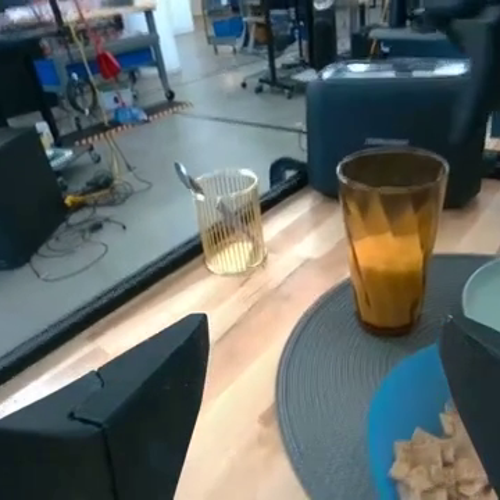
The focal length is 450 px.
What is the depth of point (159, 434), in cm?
7.6
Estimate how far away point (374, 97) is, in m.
0.58
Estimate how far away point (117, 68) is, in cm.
433.6
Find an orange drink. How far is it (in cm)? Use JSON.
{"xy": [392, 240], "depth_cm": 36.8}
